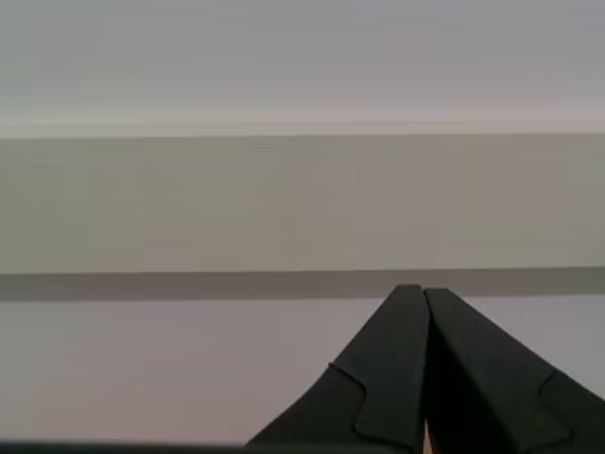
distance camera the point at (204, 29)
Answer:
Roughly 0.208 m from the viewpoint.
distance camera the point at (70, 70)
Answer:
Roughly 0.212 m from the viewpoint.
distance camera the point at (577, 57)
Answer:
Roughly 0.206 m from the viewpoint.
distance camera the point at (172, 72)
Answer:
Roughly 0.213 m from the viewpoint.
distance camera the point at (314, 34)
Answer:
Roughly 0.207 m from the viewpoint.
distance camera the point at (290, 102)
Answer:
Roughly 0.215 m from the viewpoint.
The point at (314, 34) and the point at (577, 57): distance?
Answer:
Estimated: 0.086 m.
So how far away from us is the point at (105, 7) in this picture?
Answer:
It's about 0.205 m away.
